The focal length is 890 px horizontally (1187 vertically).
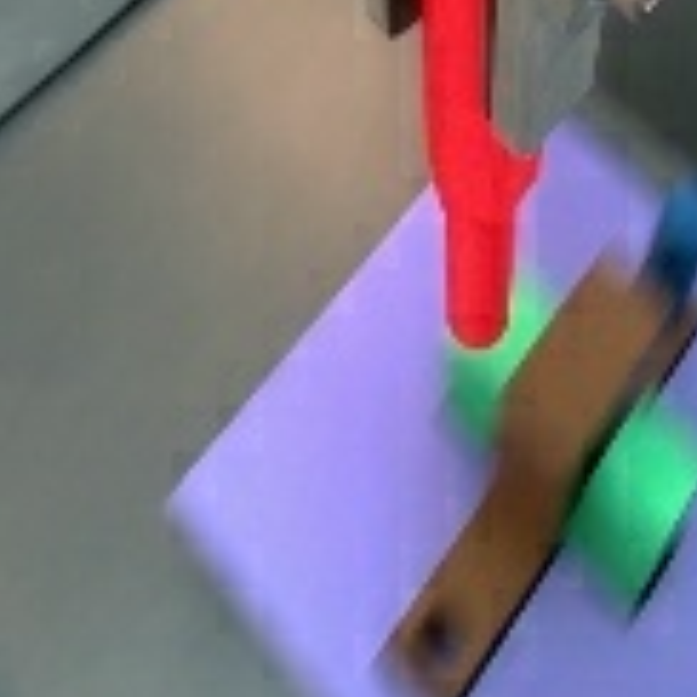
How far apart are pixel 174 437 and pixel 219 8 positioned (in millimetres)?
215

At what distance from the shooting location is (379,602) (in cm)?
36.3

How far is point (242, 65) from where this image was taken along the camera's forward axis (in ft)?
1.753

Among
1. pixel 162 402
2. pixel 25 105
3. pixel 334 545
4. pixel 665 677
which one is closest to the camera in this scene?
pixel 665 677

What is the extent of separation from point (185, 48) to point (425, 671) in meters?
0.327

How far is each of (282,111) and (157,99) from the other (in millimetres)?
76

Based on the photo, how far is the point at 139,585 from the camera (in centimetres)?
43.0

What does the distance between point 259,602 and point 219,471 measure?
46mm

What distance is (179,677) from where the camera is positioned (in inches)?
16.31

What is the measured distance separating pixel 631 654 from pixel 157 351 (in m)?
0.257

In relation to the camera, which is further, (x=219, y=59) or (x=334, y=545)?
(x=219, y=59)

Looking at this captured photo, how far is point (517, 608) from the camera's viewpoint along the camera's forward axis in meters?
0.353

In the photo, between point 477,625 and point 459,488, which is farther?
point 459,488

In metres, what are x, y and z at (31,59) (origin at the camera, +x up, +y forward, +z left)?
(0.128, 0.533, 0.187)

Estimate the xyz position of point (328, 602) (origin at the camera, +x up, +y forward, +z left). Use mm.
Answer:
(-75, 365, 7)

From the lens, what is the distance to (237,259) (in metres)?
0.487

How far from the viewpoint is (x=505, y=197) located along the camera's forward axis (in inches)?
6.73

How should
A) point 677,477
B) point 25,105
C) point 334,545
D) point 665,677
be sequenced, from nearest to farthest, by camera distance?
point 677,477
point 665,677
point 334,545
point 25,105

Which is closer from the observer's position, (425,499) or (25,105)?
(425,499)

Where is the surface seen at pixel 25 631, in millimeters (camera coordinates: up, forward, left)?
(-94, 427, 144)

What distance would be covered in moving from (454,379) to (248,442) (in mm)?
92

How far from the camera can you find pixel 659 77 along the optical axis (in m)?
0.472

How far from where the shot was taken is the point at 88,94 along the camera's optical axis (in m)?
0.535
